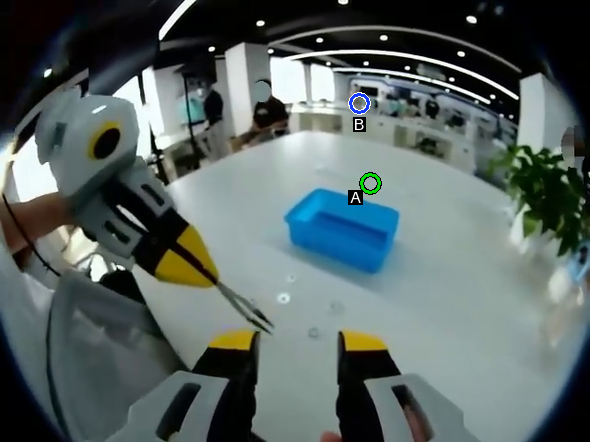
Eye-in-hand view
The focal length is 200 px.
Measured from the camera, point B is 407 centimeters away.
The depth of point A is 52 centimeters.
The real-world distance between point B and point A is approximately 504 centimeters.
